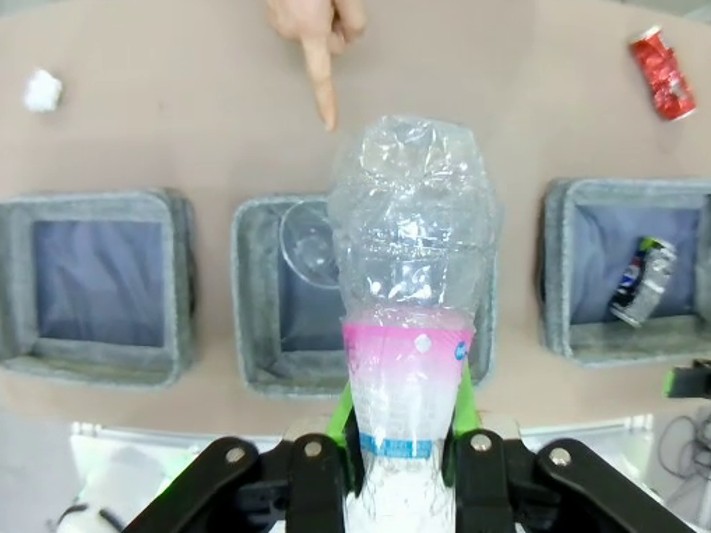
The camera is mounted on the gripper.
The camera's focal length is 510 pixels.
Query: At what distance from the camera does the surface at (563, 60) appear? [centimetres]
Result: 58.4 centimetres
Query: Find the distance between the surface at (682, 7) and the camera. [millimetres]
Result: 1423 millimetres
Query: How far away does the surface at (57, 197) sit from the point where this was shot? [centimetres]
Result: 52.0 centimetres
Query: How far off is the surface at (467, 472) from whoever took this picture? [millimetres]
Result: 100 millimetres
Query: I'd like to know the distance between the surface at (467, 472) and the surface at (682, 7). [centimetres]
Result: 203.6 centimetres
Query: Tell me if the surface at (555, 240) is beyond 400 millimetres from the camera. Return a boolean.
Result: True
